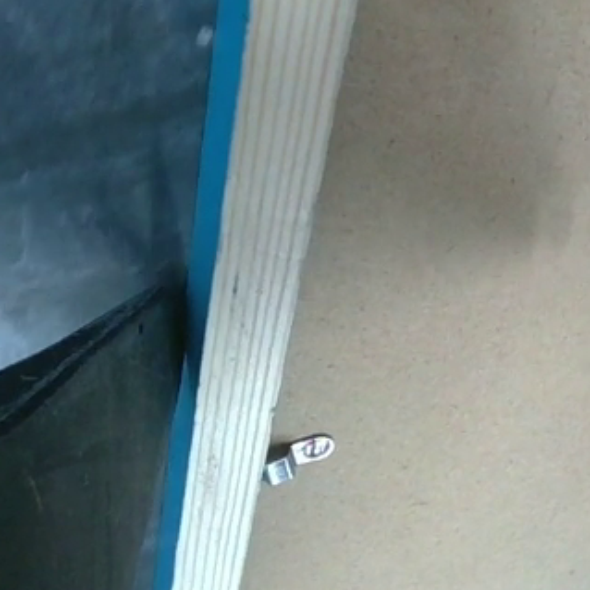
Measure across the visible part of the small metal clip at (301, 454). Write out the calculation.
True size ≈ 1.7 cm
Edges: (263, 474), (331, 440)
Size in pixels = √((331 - 263)² + (474 - 440)²) = 76 px
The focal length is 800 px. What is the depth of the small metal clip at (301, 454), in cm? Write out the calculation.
Depth = focal length · true size / size in pixels = 800 · 1.7 / 76 = 17.9 cm
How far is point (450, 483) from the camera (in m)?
0.21
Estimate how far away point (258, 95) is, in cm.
12.5
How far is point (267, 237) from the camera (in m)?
0.14
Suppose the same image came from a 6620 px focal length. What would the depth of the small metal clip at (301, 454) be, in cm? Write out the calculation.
Depth = focal length · true size / size in pixels = 6620 · 1.7 / 76 = 148.1 cm
